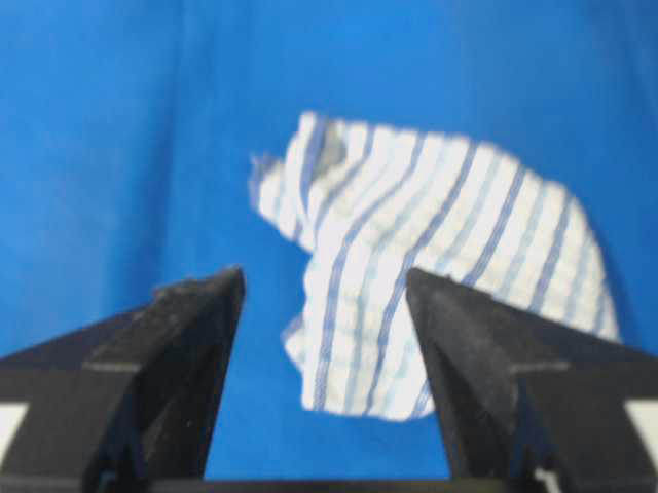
Q1. From where this photo was taken, how far away is point (x=315, y=82)? No need to be exact.
A1. 15 in

Q2. From where this photo was taken, how far away is point (x=652, y=33)? No need to be exact.
A2. 16 in

Q3. Estimate the true distance between point (x=72, y=217) and point (x=453, y=162). No need to be exact.
A3. 8 in

Q4. Tell me the distance from the viewpoint to point (x=72, y=217). No need to be exact.
A4. 14 in

